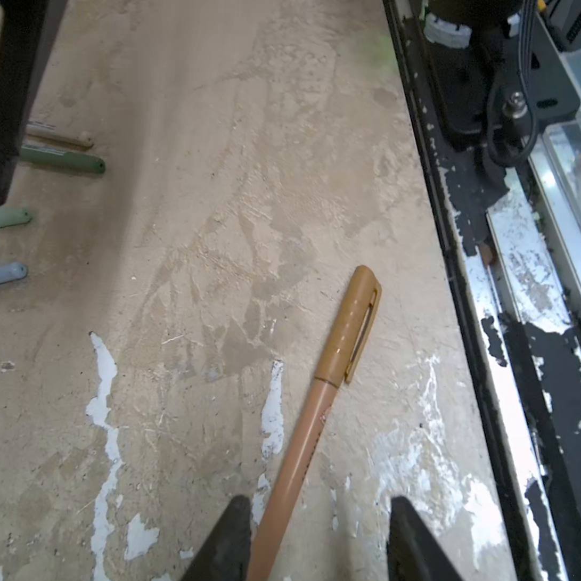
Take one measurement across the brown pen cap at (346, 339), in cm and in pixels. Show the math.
Actual size ≈ 5.5 cm
Opposite edges: (330, 383), (372, 273)
Size in the image = √((372 - 330)² + (383 - 273)²) = 118 px
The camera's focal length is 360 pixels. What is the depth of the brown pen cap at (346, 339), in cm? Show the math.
Distance = focal length · actual size / size in the image = 360 · 5.5 / 118 = 16.8 cm
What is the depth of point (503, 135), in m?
0.201
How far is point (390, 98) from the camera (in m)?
0.239
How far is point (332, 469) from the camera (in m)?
0.155
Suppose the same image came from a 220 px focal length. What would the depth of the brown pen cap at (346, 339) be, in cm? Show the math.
Distance = focal length · actual size / size in the image = 220 · 5.5 / 118 = 10.3 cm
